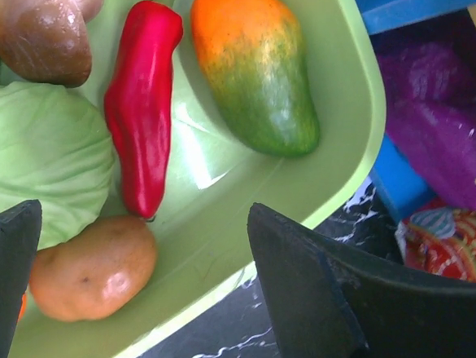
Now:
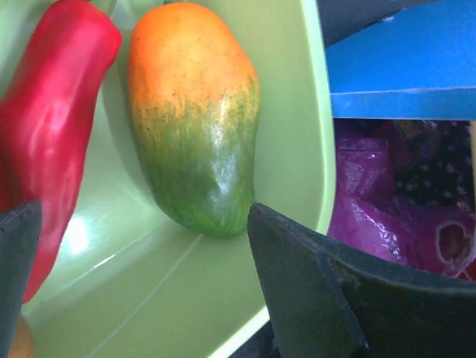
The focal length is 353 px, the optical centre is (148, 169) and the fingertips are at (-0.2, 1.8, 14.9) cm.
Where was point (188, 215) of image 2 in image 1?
[257, 142]
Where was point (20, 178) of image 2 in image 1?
[128, 129]
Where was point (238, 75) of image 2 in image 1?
[271, 22]
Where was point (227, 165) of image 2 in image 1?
[278, 96]
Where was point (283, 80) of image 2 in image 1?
[316, 14]
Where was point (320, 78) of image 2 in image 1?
[347, 3]
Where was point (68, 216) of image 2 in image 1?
[167, 153]
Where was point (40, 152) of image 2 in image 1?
[138, 111]
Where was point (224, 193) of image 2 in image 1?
[283, 118]
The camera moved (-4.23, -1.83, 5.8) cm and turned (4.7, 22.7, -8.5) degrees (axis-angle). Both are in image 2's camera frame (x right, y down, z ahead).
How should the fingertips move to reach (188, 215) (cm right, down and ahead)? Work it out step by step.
Same point in image 1: (257, 142)
Lens distortion: small
Corrected for the turn = (257, 142) rotated by (-4.7, -22.7, 8.5) degrees = (115, 177)
Parallax in x = 115 − 188 = -73 px
Pixels from centre = 115 − 148 = -33 px
Depth = (focal length × move right − pixels from centre × move ahead) / parallax = (353 × (-4.23) − (-33) × 5.8) / (-73) = (-1493.19 − (-191.4)) / (-73) = -1301.79 / (-73) = 17.8 cm
Right of the camera = (x − centre x) × depth / focal length = (188 − 148) × 17.8 / 353 = 2.0 cm
Down from the camera = (y − centre y) × depth / focal length = (215 − 169) × 17.8 / 353 = 2.3 cm
From the fingertips = (right, down, depth) − fingertips = (2.0, 2.3, 17.8) − (-0.2, 1.8, 14.9) = (2.2, 0.5, 2.9) cm
Between the fingers? no
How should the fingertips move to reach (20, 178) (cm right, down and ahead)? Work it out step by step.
Same point in image 1: (128, 129)
Lens distortion: small
Corrected for the turn = (128, 129) rotated by (-4.7, -22.7, 8.5) degrees = (-18, 142)
Parallax in x = -18 − 20 = -38 px
Pixels from centre = -18 − 148 = -166 px
Depth = (focal length × move right − pixels from centre × move ahead) / parallax = (353 × (-4.23) − (-166) × 5.8) / (-38) = (-1493.19 − (-962.8)) / (-38) = -530.39 / (-38) = 14.0 cm
Right of the camera = (x − centre x) × depth / focal length = (20 − 148) × 14.0 / 353 = -5.1 cm
Down from the camera = (y − centre y) × depth / focal length = (178 − 169) × 14.0 / 353 = 0.4 cm
From the fingertips = (right, down, depth) − fingertips = (-5.1, 0.4, 14.0) − (-0.2, 1.8, 14.9) = (-4.9, -1.4, -0.9) cm
Between the fingers? maybe
